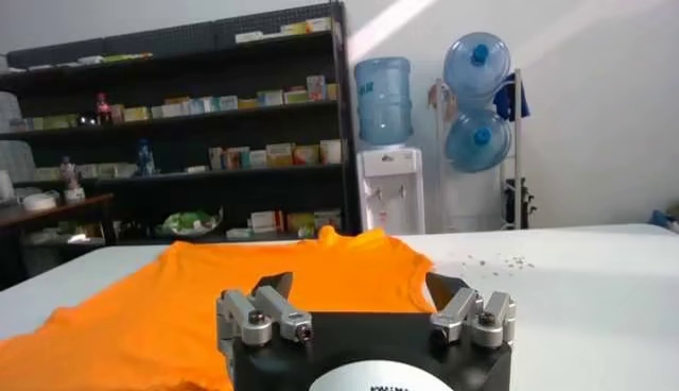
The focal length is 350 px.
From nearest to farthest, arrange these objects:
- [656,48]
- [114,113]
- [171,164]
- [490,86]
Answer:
[490,86], [656,48], [114,113], [171,164]

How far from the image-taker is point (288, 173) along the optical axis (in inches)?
79.78

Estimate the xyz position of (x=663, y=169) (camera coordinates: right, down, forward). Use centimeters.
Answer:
(161.6, -14.8, 175.8)

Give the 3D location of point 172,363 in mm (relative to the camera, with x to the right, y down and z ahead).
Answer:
(-190, 183, 388)

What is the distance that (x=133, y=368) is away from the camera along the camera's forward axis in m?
0.386

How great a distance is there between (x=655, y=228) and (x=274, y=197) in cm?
174.0

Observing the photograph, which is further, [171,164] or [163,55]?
[171,164]

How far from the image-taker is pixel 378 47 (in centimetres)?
184.7

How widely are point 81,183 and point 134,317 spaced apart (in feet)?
6.352

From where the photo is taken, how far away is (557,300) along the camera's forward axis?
0.443 m

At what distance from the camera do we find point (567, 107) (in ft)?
5.792

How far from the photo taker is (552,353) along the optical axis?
34.9 centimetres

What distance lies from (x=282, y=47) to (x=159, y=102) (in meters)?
0.886

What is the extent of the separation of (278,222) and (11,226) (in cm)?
115.2

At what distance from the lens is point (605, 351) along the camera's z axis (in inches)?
13.60

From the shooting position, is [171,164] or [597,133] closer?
[597,133]

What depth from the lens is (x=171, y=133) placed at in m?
2.117

